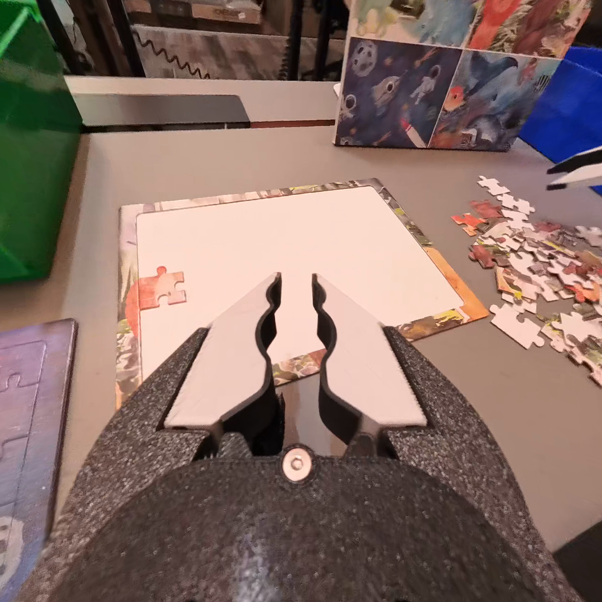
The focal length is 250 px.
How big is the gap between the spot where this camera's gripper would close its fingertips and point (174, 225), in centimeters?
16.8

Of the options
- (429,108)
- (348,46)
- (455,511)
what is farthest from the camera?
(429,108)

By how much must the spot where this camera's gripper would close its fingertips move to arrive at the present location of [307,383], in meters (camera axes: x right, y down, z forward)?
(0.005, 0.074, 0.029)

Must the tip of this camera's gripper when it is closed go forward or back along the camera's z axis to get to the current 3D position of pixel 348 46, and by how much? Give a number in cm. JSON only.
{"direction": "forward", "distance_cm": 14.2}

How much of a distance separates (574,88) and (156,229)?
1.985 ft

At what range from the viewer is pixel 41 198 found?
0.209 m

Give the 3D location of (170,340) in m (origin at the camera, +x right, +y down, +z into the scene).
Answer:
(-0.097, 0.029, 0.187)

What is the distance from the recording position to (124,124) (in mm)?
336

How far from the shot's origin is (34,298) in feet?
0.634

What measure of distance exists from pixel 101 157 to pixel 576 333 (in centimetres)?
52.2

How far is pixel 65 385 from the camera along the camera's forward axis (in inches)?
6.33

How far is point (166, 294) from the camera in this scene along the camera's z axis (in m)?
0.207

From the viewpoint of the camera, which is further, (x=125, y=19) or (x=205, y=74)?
(x=205, y=74)

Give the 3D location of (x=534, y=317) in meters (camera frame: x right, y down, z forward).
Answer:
(0.217, 0.015, 0.235)

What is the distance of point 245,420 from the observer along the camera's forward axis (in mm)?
67

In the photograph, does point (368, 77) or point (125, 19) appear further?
point (125, 19)

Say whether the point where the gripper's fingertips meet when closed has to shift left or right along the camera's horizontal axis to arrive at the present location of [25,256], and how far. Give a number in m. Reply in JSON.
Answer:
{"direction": "left", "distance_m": 0.195}

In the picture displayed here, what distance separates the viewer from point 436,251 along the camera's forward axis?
269 mm

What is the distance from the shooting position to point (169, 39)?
8.054 ft

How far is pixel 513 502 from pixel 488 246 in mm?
299

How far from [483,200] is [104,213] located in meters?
0.441

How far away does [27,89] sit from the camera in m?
0.211

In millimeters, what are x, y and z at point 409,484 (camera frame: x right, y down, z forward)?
(21, 35, 49)

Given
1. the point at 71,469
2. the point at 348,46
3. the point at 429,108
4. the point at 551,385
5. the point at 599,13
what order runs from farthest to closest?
1. the point at 599,13
2. the point at 429,108
3. the point at 348,46
4. the point at 551,385
5. the point at 71,469

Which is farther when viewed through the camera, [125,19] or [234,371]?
[125,19]

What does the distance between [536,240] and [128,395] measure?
418 millimetres

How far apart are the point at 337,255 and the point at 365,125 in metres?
0.231
